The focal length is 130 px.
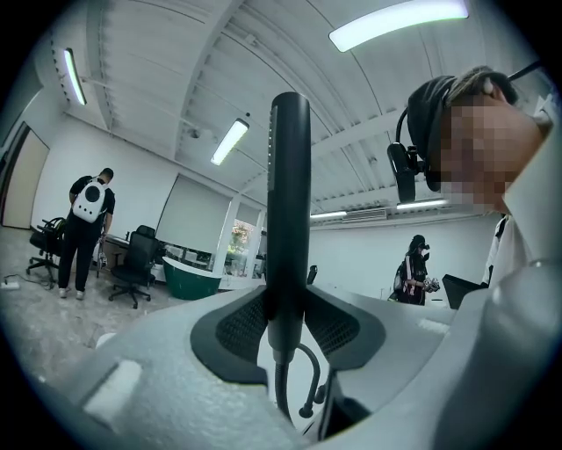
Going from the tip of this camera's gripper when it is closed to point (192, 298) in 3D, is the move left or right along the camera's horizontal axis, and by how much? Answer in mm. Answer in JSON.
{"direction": "left", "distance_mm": 1720}

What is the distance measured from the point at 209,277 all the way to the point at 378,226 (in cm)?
465.3

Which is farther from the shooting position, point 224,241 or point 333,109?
point 224,241

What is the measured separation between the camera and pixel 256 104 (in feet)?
4.36

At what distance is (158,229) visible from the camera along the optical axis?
2.33m

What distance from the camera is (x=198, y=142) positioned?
207.3cm

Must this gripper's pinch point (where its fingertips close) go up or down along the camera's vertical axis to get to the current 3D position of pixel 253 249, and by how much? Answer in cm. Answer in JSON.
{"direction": "down", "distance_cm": 74.2}

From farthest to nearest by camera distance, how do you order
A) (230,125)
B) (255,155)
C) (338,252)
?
(338,252) → (255,155) → (230,125)

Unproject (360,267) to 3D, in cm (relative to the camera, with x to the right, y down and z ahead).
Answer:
(237.1, 136.2, 356.4)

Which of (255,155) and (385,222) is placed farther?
(385,222)

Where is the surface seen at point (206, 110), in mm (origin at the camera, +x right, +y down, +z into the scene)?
(-1085, -1623, 1411)

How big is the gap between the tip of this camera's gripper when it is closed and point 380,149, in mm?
2384

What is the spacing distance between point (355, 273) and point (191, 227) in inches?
186.16

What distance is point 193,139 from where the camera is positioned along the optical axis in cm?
198.6

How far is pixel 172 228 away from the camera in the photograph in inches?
100.76

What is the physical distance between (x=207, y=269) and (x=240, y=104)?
141.55 inches

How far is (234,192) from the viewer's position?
3.63 meters

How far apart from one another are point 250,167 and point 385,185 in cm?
288.2

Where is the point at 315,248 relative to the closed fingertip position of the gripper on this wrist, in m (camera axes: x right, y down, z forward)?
(1.232, 0.892, 4.656)

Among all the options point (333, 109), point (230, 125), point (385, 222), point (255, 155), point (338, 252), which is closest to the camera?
point (333, 109)

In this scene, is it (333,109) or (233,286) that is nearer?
(333,109)

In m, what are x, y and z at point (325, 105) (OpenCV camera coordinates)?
(0.509, -1.392, 1.218)

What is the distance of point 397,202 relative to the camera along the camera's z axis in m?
2.74

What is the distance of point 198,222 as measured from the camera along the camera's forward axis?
2991 millimetres

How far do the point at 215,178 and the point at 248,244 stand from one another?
82.15 inches

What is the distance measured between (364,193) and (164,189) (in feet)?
15.05

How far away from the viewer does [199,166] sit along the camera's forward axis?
277.3 cm
